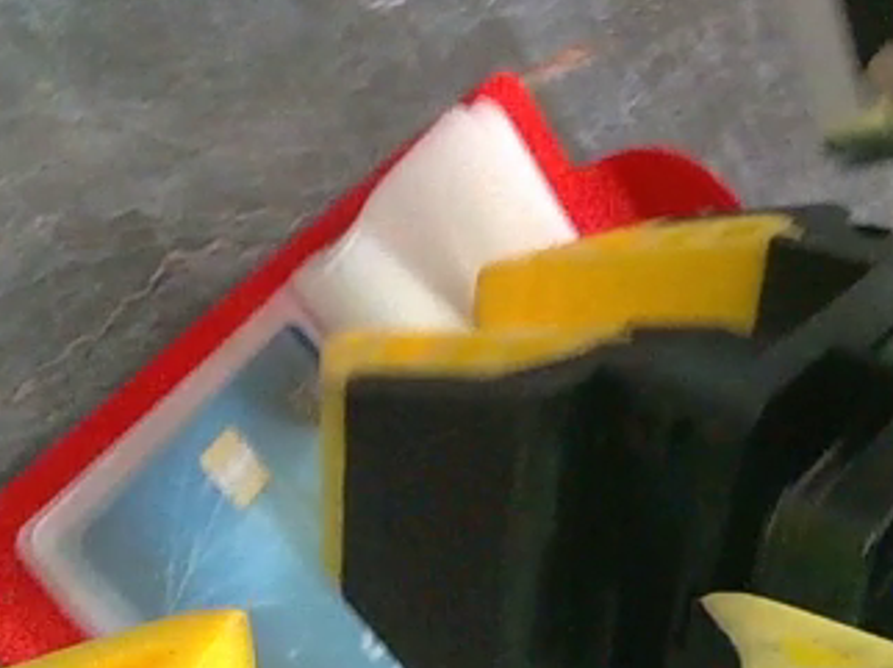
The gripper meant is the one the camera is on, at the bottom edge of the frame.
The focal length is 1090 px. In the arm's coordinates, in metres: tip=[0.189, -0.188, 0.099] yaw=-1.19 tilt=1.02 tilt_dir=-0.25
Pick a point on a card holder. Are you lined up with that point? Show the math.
Card holder: pixel (29, 566)
Spot straight below the gripper: (47, 632)
Error right in the picture ≈ -0.003 m
Error up in the picture ≈ 0.009 m
Picture right, in the arm's axes = (cos(yaw), sin(yaw)) = (cos(-1.19), sin(-1.19)) = (0.372, -0.928)
Picture up, in the arm's axes = (-sin(yaw), cos(yaw)) = (0.928, 0.372)
Move = error right · picture right + error up · picture up = -0.003 · (0.372, -0.928) + 0.009 · (0.928, 0.372) = (0.007, 0.006) m
Goal = tip + move = (0.189, -0.188) + (0.007, 0.006) = (0.196, -0.182) m
Distance to move = √(0.007² + 0.006²) = 0.009 m
Lined up (within 0.02 m)? 0.009 < 0.02, so yes
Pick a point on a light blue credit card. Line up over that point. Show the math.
Light blue credit card: pixel (206, 555)
Spot straight below the gripper: (47, 632)
Error right in the picture ≈ 0.024 m
Error up in the picture ≈ 0.011 m
Picture right, in the arm's axes = (cos(yaw), sin(yaw)) = (cos(-1.19), sin(-1.19)) = (0.372, -0.928)
Picture up, in the arm's axes = (-sin(yaw), cos(yaw)) = (0.928, 0.372)
Move = error right · picture right + error up · picture up = 0.024 · (0.372, -0.928) + 0.011 · (0.928, 0.372) = (0.019, -0.018) m
Goal = tip + move = (0.189, -0.188) + (0.019, -0.018) = (0.208, -0.206) m
Distance to move = √(0.019² + (-0.018)²) = 0.026 m
Lined up already (within 0.02 m)? 0.026 ≥ 0.02, so no
